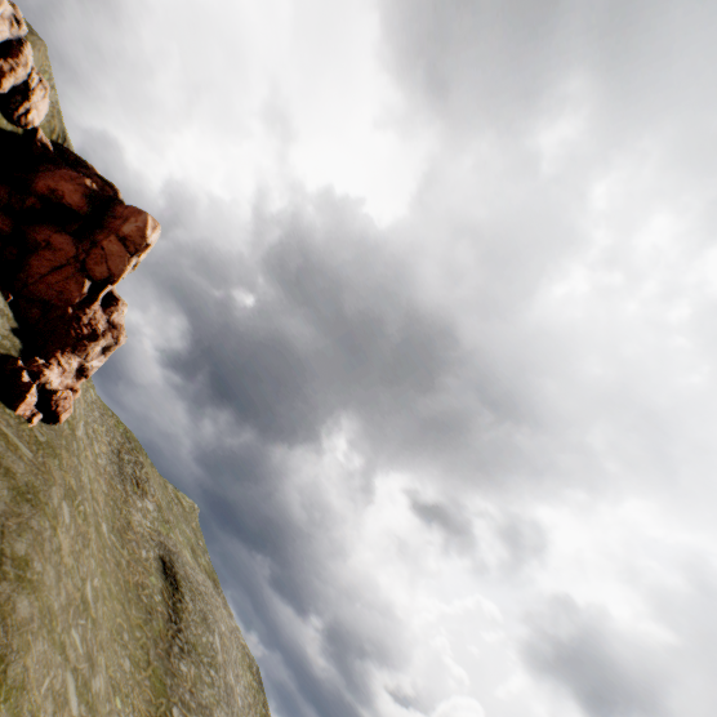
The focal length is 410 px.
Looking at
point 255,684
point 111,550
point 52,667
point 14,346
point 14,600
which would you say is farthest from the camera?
point 255,684

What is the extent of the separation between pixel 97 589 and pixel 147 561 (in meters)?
14.4

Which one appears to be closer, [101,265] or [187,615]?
[101,265]

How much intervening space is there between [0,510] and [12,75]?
61.0ft

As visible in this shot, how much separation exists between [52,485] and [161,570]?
22.0 metres

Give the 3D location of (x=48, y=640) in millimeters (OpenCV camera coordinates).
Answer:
(-10349, 9358, 12630)

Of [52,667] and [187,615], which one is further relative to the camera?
[187,615]

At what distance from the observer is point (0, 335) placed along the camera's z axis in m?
17.2

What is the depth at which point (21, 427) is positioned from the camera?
619 inches

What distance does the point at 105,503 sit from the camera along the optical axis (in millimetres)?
29590

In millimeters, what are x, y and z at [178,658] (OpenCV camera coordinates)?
(-12658, 20868, 26885)

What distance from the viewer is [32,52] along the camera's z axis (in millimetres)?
19906

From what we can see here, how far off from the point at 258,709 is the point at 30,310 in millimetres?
46614

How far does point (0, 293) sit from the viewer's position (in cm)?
1797

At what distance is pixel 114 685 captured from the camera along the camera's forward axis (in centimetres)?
1863

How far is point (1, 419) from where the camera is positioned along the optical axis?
1481 cm

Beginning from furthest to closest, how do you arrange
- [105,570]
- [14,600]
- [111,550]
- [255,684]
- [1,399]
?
[255,684]
[111,550]
[105,570]
[1,399]
[14,600]

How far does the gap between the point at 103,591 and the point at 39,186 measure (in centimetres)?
2205

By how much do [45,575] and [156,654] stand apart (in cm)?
1668

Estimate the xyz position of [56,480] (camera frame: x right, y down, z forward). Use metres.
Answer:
(-12.86, 5.18, 16.46)

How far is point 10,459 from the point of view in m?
14.2

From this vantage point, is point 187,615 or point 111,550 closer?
point 111,550

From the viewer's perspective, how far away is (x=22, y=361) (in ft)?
58.4
